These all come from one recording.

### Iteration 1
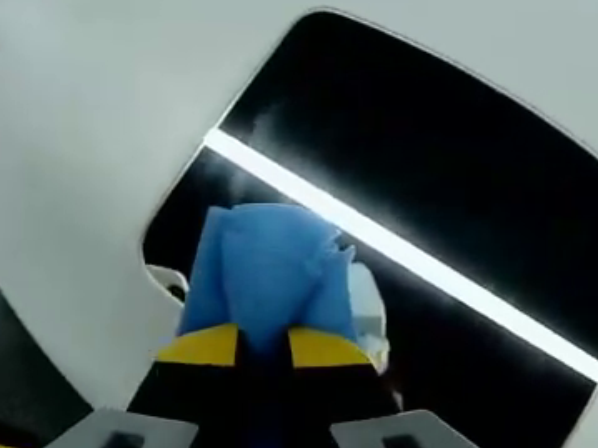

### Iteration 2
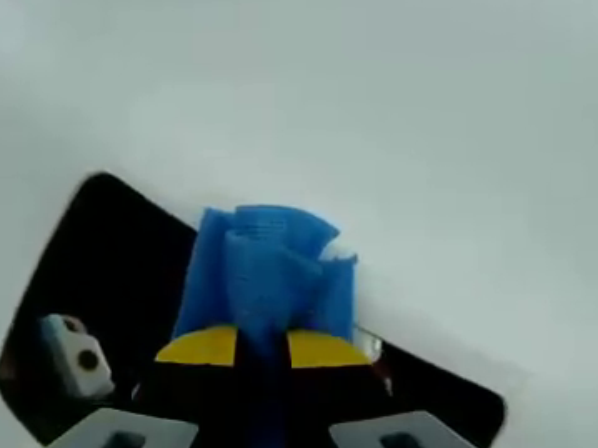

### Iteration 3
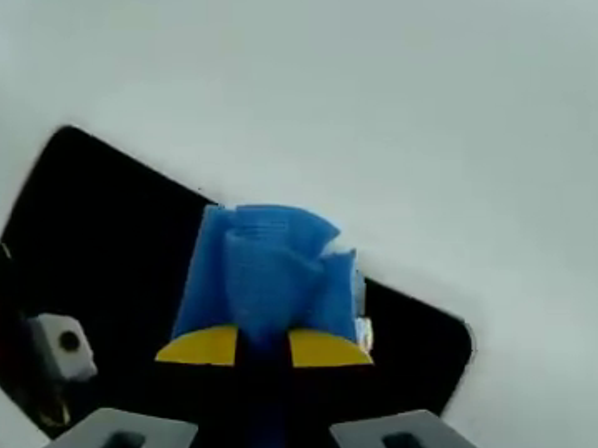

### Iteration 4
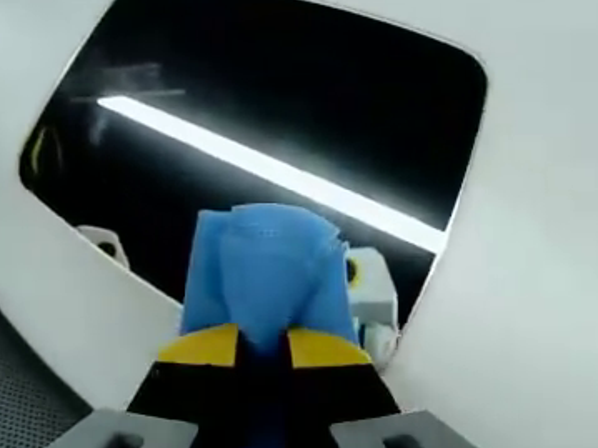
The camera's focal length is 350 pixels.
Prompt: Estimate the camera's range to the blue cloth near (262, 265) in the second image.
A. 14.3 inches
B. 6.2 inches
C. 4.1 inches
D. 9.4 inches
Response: C.

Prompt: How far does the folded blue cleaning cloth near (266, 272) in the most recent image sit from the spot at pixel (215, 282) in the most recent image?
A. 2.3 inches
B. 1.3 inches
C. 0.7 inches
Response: C.

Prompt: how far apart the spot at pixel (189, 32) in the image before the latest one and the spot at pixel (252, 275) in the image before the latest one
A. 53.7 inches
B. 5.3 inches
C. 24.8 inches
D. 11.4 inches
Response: B.

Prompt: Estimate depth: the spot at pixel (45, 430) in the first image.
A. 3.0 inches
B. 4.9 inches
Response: B.

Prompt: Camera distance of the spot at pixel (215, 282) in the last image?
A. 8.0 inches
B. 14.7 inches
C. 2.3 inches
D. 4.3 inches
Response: D.

